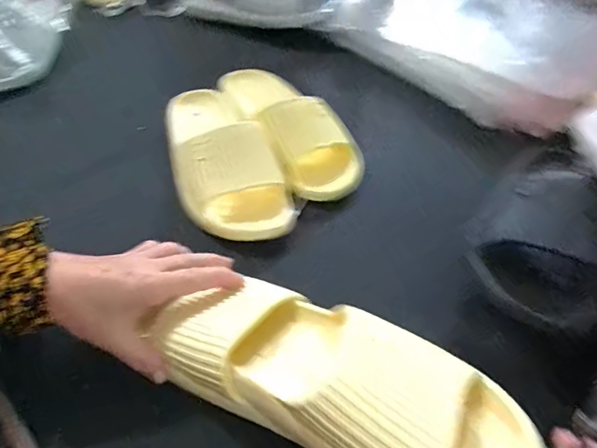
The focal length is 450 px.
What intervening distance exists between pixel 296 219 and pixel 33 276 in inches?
9.86

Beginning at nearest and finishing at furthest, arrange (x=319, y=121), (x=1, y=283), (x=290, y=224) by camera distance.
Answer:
(x=1, y=283) < (x=290, y=224) < (x=319, y=121)

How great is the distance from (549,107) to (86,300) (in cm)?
60.8

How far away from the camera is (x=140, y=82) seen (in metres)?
0.73

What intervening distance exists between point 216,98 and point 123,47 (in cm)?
26.2

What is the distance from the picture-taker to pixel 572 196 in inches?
15.57

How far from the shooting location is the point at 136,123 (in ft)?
2.54

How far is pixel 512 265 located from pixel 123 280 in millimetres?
316

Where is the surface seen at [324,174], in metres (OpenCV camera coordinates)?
(0.026, -0.054, 0.494)

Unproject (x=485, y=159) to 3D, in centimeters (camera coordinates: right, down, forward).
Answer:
(21.7, -7.6, 56.2)

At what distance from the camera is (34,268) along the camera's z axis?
0.960 ft

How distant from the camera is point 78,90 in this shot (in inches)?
25.93

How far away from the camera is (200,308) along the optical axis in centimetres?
33.4

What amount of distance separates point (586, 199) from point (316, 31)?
1.632 feet

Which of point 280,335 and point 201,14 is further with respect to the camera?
point 201,14

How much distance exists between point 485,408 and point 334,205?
0.26 meters

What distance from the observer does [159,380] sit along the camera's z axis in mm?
322

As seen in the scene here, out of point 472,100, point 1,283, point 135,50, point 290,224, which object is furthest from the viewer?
point 135,50

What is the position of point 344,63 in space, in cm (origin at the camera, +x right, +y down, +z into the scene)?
(6.5, -23.7, 67.7)

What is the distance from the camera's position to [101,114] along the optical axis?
72.3 cm

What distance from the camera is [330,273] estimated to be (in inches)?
17.32

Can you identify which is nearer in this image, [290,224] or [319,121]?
[290,224]

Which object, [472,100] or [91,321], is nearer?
[91,321]
